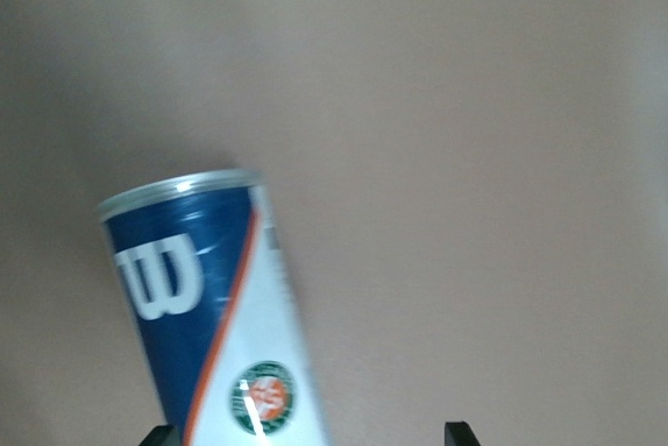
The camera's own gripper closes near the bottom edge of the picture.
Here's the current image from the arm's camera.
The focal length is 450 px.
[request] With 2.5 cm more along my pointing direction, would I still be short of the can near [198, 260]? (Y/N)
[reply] N
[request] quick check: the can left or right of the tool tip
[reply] left
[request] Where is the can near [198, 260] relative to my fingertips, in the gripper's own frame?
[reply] 4.3 cm left / 6.2 cm up / 1.1 cm forward
